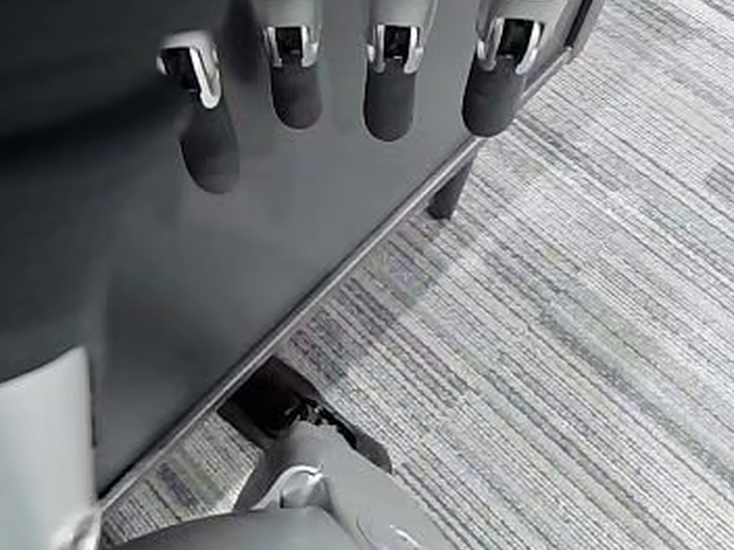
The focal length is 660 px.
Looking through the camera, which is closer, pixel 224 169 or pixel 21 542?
pixel 21 542

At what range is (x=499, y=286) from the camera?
56.9 cm

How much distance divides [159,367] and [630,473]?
414 millimetres

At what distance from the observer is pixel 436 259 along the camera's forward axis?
1.899 feet

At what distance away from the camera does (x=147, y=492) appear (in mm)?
523

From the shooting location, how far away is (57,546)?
0.253 feet

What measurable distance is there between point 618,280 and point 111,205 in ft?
1.812

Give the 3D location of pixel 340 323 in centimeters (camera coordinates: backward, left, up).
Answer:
(-56.0, 2.3, -4.2)

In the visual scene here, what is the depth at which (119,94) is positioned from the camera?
67mm

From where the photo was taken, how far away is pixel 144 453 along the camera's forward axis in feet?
0.867

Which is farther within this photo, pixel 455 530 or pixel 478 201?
pixel 478 201

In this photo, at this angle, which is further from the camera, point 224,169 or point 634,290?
point 634,290

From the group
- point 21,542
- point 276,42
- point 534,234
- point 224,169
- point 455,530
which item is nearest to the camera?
point 21,542

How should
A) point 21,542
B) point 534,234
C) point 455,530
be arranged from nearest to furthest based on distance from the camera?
point 21,542 → point 455,530 → point 534,234

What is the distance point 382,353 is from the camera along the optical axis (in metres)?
0.551

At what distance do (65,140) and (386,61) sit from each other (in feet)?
0.355

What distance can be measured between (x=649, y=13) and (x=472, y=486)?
0.495 metres

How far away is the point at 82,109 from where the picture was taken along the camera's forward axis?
0.064m

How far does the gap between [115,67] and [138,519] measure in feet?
1.727

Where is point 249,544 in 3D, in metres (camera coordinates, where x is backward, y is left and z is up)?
(-0.144, 0.026, -0.060)

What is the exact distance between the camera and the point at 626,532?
50.2 centimetres

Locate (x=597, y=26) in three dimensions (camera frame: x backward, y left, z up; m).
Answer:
(-0.663, -0.228, 0.248)

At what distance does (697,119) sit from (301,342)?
16.54 inches
